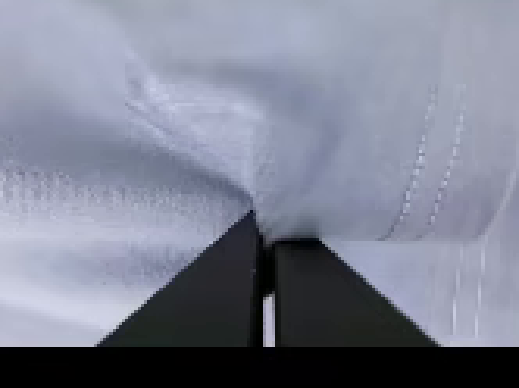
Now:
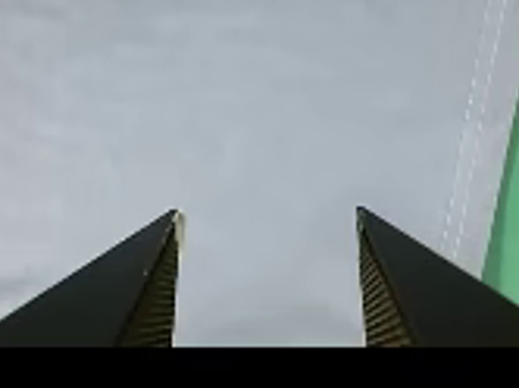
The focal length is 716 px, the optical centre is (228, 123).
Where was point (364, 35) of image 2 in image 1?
out of view
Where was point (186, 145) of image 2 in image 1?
out of view
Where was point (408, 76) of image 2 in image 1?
out of view
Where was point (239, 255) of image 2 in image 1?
out of view
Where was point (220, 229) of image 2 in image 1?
out of view
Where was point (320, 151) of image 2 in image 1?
out of view
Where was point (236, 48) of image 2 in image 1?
out of view
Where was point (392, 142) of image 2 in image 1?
out of view
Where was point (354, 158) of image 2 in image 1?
out of view
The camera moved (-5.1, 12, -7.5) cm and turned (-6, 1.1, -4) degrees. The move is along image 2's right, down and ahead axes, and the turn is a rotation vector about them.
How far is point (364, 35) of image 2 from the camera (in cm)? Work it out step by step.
In image 1: out of view, so can't triangulate
Depth ≈ 31.9 cm
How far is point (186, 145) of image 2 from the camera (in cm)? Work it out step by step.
In image 1: out of view, so can't triangulate
Depth ≈ 35.7 cm
